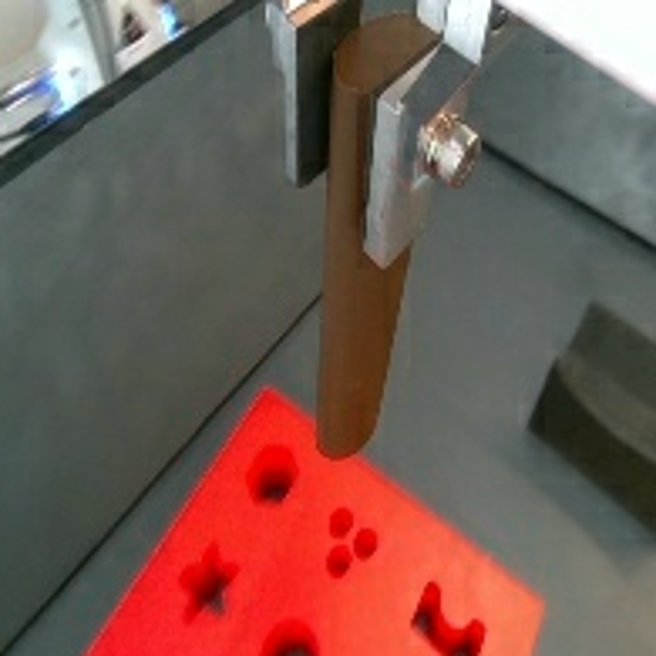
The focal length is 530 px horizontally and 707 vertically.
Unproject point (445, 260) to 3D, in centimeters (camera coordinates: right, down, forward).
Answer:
(12.3, -5.3, 55.2)

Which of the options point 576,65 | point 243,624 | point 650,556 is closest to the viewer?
point 243,624

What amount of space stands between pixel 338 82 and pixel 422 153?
2.8 cm

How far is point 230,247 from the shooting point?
0.473m

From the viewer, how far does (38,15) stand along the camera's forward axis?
771 millimetres

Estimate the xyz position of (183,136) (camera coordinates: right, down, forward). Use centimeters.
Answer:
(-12.5, -12.5, 44.9)

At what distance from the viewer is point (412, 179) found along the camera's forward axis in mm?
119

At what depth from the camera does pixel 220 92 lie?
467mm

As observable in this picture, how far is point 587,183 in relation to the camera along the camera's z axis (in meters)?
0.575

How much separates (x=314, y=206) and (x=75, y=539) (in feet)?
0.992

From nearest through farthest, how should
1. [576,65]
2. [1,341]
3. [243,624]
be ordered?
1. [243,624]
2. [1,341]
3. [576,65]

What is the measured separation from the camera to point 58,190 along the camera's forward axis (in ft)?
1.302

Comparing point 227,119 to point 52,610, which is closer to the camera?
point 52,610

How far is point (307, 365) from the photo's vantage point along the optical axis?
495 millimetres

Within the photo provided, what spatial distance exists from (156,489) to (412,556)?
0.705 ft

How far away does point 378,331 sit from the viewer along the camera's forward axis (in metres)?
0.185

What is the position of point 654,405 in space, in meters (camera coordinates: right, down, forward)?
(0.280, 0.050, 0.456)

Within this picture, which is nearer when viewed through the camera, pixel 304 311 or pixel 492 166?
pixel 304 311

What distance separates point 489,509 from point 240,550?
7.84 inches

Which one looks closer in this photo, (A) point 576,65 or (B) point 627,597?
(B) point 627,597

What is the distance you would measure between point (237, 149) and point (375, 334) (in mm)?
331

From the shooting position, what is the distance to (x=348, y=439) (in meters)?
0.237

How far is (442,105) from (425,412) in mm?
377
